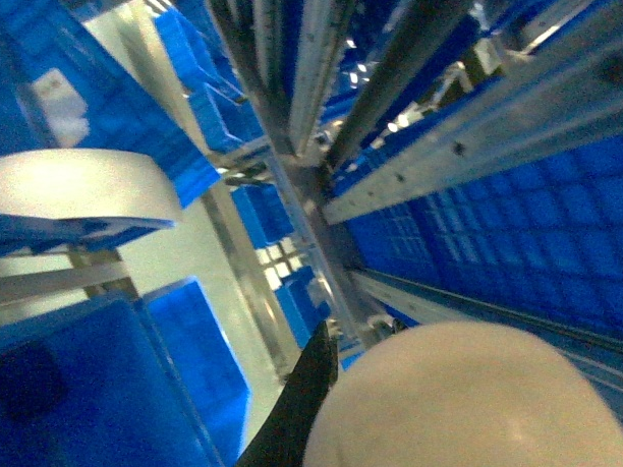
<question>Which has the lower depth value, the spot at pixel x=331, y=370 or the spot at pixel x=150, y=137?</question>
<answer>spot at pixel x=331, y=370</answer>
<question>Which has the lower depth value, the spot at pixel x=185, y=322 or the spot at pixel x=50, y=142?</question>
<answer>spot at pixel x=50, y=142</answer>
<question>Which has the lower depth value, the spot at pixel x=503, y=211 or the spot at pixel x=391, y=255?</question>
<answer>spot at pixel x=503, y=211</answer>
